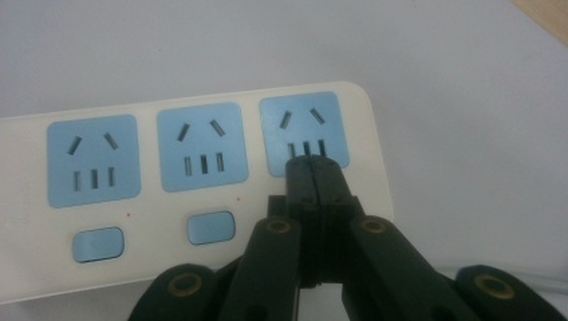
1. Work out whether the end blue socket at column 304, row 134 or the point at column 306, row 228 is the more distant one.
The end blue socket at column 304, row 134
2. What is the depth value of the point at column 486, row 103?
~6.5 inches
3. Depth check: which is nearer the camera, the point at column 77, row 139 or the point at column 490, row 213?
The point at column 77, row 139
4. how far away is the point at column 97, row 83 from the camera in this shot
~5.9 inches
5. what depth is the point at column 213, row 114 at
~4.7 inches
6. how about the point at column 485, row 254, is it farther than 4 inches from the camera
Yes
